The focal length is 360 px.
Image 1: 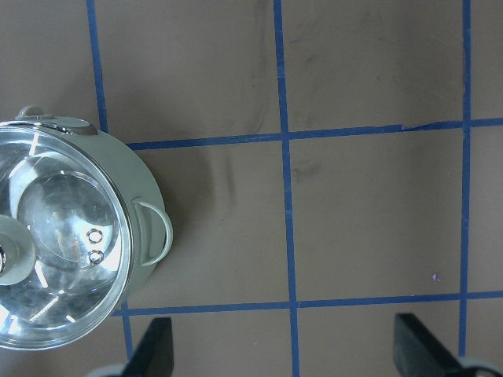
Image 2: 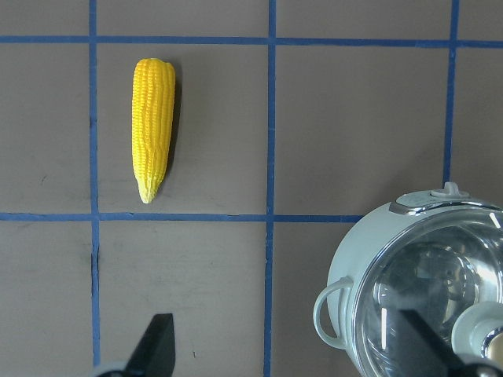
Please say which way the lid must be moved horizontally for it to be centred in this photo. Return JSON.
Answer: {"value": "left"}
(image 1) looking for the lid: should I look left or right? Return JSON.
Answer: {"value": "left"}
